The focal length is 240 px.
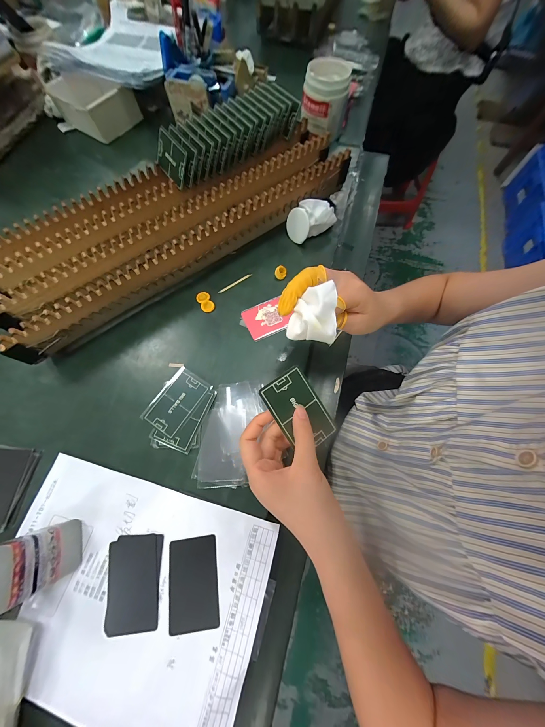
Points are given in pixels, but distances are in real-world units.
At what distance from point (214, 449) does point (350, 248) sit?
0.416m

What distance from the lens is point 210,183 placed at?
39.9cm

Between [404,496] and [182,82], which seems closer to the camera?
[404,496]

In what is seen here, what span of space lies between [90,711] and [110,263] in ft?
1.653

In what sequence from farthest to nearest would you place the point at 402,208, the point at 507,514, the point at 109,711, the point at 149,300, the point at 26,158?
the point at 402,208 > the point at 26,158 > the point at 149,300 > the point at 109,711 > the point at 507,514

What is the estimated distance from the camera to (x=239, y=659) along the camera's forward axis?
24.5cm

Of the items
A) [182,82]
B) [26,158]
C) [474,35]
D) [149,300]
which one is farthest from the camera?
[474,35]

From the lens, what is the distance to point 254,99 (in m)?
0.385

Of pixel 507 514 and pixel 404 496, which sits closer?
pixel 507 514

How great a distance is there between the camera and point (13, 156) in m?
0.514

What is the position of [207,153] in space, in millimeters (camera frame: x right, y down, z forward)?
(-98, -316, 358)

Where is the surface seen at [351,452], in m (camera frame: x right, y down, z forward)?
(0.110, 0.125, 0.334)

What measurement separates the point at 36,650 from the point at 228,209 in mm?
600

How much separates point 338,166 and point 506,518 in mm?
506

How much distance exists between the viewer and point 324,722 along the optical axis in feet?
2.619

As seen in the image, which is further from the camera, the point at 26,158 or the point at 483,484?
the point at 26,158

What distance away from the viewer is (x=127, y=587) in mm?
267

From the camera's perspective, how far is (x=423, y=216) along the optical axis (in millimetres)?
1483

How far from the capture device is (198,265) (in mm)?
378

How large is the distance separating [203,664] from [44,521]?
24.1 centimetres

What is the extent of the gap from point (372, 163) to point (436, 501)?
2.054ft

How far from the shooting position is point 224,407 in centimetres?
33.4

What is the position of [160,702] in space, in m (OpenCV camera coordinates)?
(-0.110, 0.334, 0.235)
